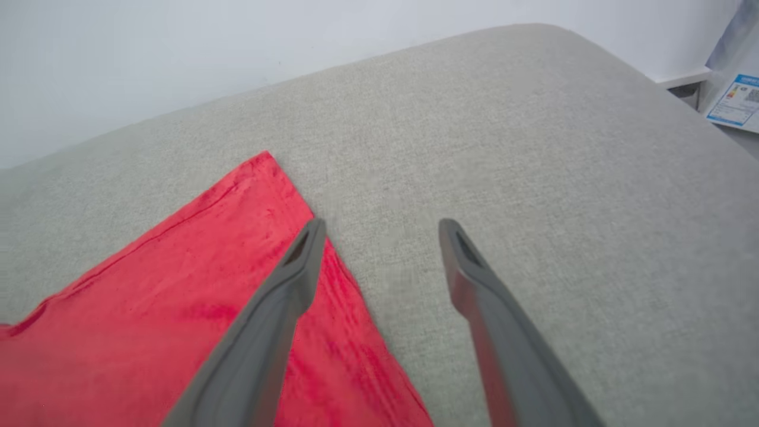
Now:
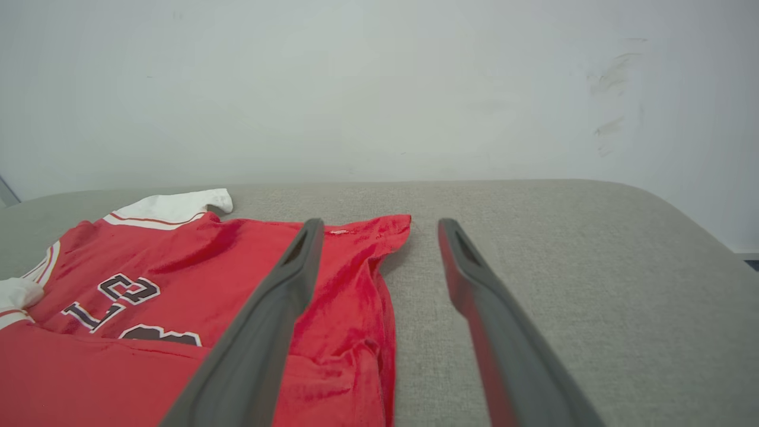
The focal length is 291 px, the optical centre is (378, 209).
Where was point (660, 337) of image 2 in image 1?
[531, 147]
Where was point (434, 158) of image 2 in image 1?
[346, 43]
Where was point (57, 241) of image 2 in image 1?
out of view
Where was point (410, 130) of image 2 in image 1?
[310, 16]
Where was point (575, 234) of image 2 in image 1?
[468, 78]
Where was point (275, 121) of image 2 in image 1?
[161, 41]
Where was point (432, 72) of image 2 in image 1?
out of view
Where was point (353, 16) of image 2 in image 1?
out of view
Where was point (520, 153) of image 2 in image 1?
[434, 16]
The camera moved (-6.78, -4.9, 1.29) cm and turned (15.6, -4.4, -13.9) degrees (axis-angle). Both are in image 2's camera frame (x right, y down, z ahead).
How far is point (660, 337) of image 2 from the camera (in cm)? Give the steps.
Match in image 1: (531, 147)
Lens distortion: too large to triangulate
Depth: about 19.7 cm
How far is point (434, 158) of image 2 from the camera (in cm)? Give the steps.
Match in image 1: (346, 43)
Lens distortion: small
Without the rotation = (346, 43) rotated by (-15.6, 4.4, 13.9) degrees = (398, 135)
Disparity in x = 398 - 434 = -36 px
Pixels from centre = 398 - 378 = 20 px
Depth = (focal length * move right - pixels from centre * move ahead) / disparity = (291 * (-6.78) - 20 * 1.29) / (-36) = (-1972.98 - 25.8) / (-36) = -1998.78 / (-36) = 55.5 cm
